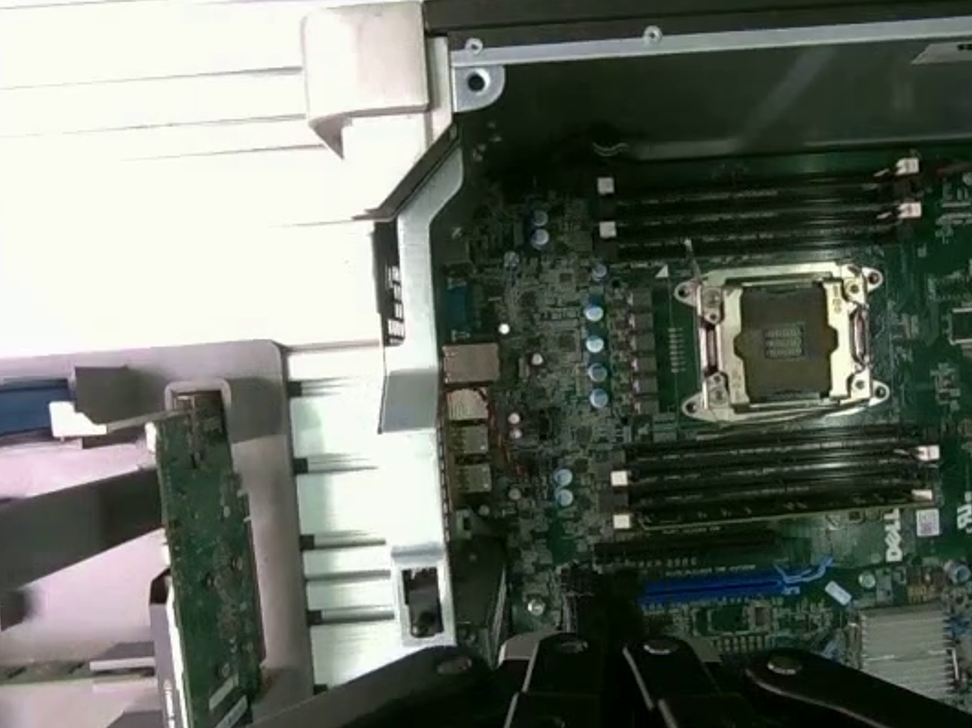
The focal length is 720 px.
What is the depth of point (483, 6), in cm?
19.8
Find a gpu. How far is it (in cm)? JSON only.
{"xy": [206, 569], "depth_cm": 30.8}
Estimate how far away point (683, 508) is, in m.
0.35
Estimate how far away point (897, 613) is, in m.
0.35
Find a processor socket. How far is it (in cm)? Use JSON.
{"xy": [784, 340], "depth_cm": 35.1}
